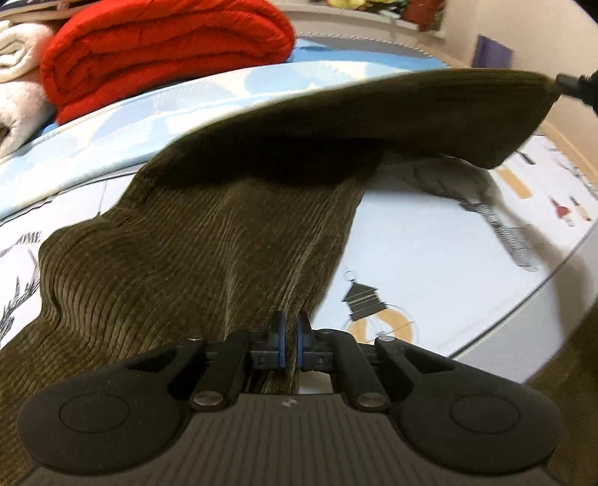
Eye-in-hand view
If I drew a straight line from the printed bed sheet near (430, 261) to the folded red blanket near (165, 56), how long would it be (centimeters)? 57.9 cm
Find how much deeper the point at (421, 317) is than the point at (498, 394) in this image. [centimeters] 15.8 cm
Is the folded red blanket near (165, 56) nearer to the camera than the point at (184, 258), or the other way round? the point at (184, 258)
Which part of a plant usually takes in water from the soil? The roots
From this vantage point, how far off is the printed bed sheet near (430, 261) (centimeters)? 24.5 cm
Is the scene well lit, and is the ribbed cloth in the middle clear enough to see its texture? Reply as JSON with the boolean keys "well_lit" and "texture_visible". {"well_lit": true, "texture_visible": true}
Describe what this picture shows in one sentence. A brown corduroy item is stretched over a surface covered with a printed white cloth, with a gripper in the foreground and folded red and rolled white textiles behind.
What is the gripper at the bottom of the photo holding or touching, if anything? Its fingers are at the edge of a brown ribbed cloth and seem to be pinching it.
